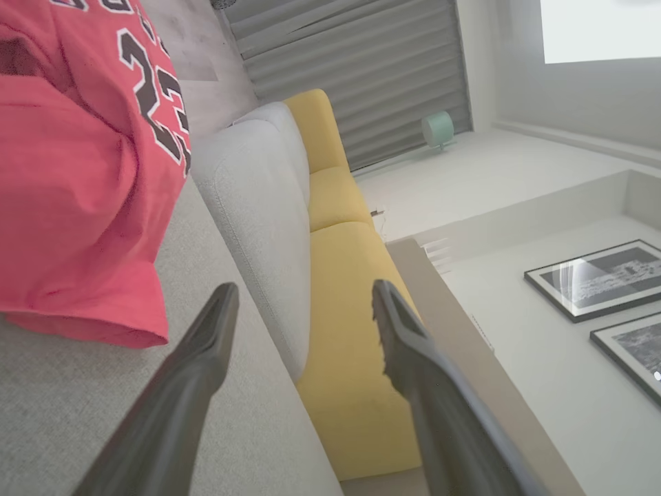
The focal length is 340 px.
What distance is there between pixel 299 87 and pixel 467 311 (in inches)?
109.13

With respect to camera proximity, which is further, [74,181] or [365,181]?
[365,181]

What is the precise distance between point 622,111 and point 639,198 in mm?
649

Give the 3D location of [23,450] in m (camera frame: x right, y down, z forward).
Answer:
(-0.141, 0.093, 0.134)

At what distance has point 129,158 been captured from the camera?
156mm

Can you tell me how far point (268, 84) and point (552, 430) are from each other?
3.499 m

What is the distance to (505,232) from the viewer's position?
2121 millimetres

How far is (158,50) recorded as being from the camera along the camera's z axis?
23.1 cm

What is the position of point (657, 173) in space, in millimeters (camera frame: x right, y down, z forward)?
(1786, -404, 1915)

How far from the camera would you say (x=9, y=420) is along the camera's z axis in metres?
0.132

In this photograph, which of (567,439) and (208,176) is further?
(567,439)

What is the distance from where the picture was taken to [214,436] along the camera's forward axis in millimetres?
270

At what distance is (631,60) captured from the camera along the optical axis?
209.5cm

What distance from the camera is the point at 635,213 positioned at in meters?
2.075

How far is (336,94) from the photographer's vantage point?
351.8 centimetres

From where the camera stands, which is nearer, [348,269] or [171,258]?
[171,258]

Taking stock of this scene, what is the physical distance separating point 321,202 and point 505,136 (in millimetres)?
2143
